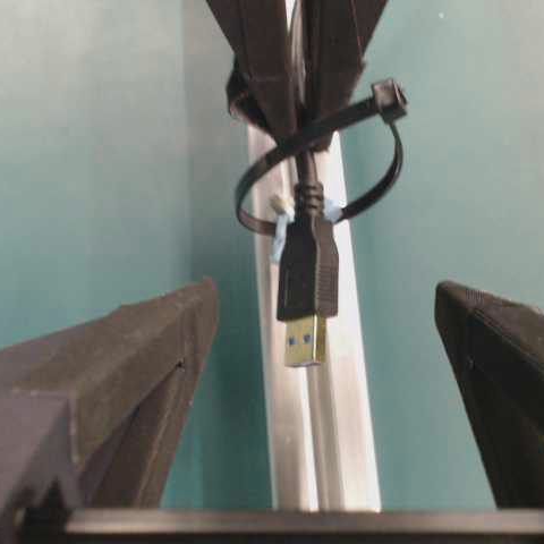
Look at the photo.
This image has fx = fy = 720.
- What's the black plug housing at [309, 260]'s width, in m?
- 0.015 meters
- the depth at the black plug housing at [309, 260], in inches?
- 6.9 inches
